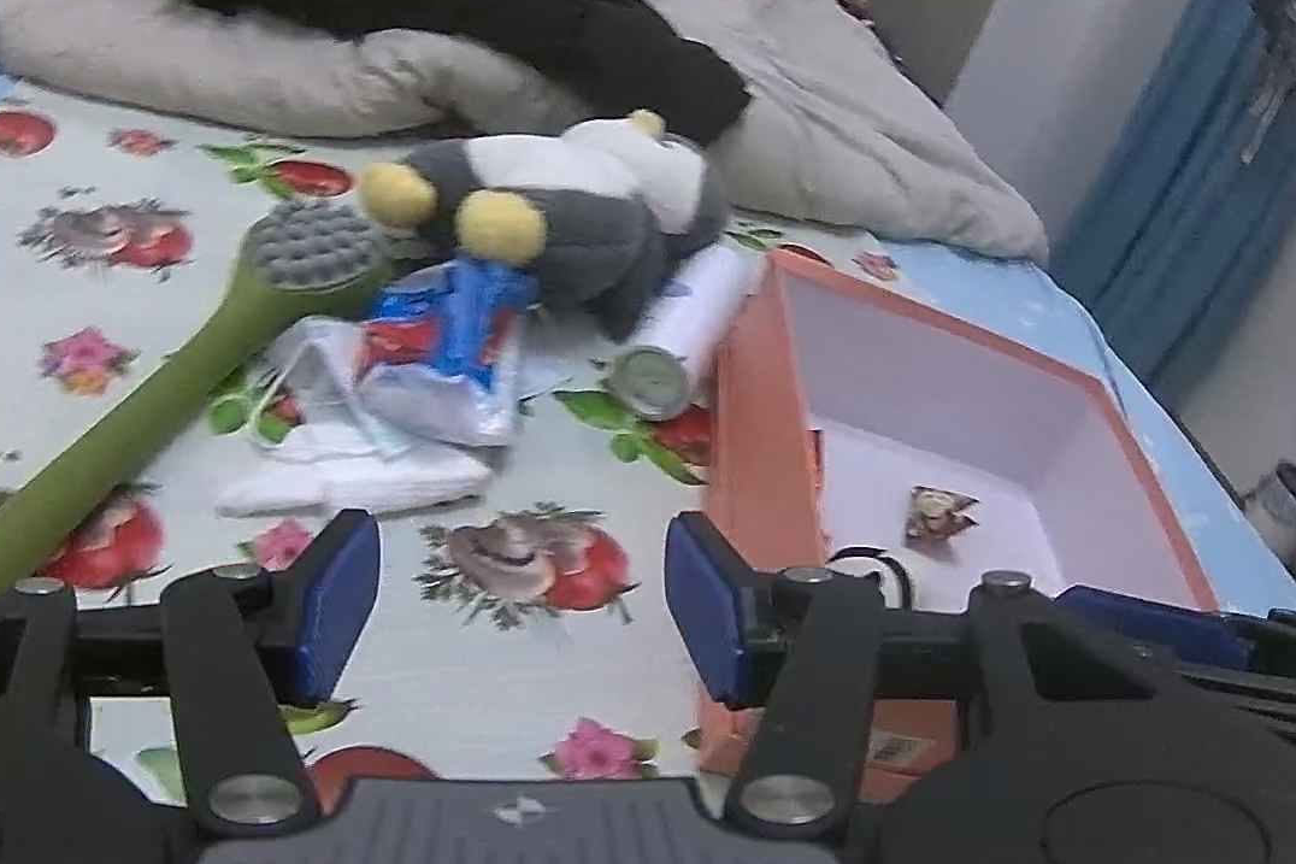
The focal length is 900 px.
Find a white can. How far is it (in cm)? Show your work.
Location: (684, 338)
Edge pixels: (657, 303), (715, 350)
Span in pixels = √((715 - 657)² + (350 - 303)²) = 75 px
True span ≈ 5.2 cm
Depth = focal length × true span / span in pixels = 900 × 5.2 / 75 = 62.4 cm
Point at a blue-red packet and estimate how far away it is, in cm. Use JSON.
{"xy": [447, 338], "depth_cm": 50.6}
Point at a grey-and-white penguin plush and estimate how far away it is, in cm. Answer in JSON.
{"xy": [576, 216], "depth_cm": 59.1}
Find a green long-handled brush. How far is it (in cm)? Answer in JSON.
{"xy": [143, 421], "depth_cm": 43.7}
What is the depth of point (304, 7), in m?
0.81
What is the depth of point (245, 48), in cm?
77.3
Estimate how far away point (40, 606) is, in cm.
8.6
